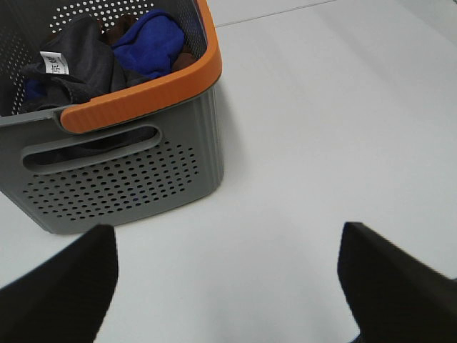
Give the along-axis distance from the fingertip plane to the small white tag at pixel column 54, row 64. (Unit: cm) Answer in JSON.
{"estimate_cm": 33.8}
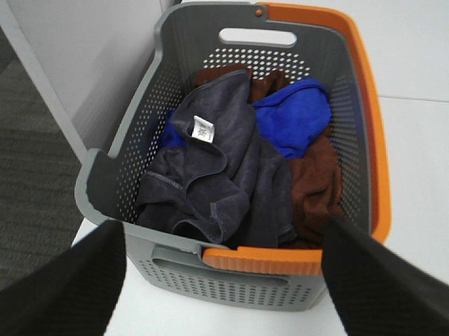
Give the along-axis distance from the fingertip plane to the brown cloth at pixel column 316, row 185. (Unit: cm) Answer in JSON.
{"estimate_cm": 26.6}
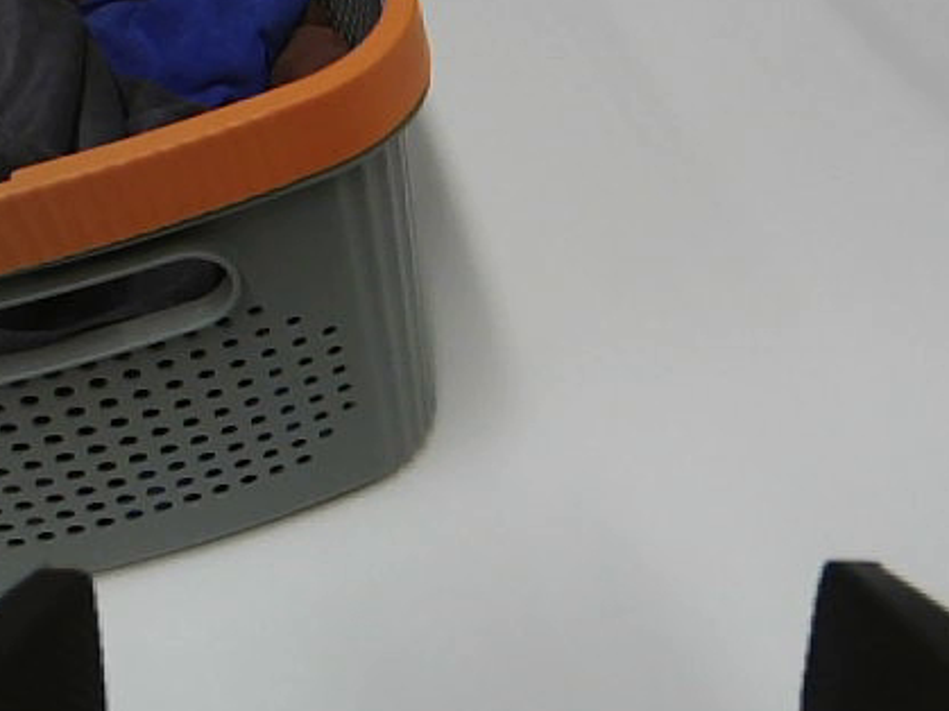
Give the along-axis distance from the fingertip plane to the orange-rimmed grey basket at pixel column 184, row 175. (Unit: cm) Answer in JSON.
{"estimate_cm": 18.1}
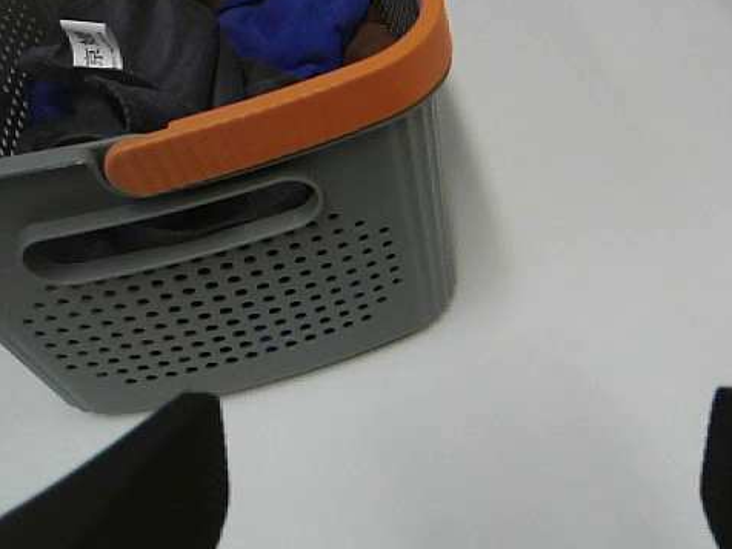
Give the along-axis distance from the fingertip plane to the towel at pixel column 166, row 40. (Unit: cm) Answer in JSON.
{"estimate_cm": 40.6}
